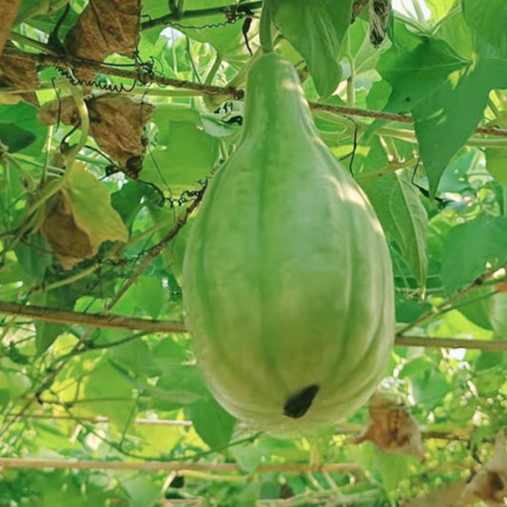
Query: Would a ruler show the hanging gourd seen at <286, 269> as wider than 8.8 cm? (Y/N)
Result: Y
Query: Along its longest axis, how long is the hanging gourd seen at <286, 269>, in cm?
Result: 21.0 cm
Query: Is the hanging gourd seen at <286, 269> nearer to the camera than the withered leaf seen at <108, 126>, or the other way round?
Result: The hanging gourd
Query: Determine whether the small green leaf seen at <401, 218> or the green leaf seen at <452, 114> is closer to the camera.
Result: The green leaf
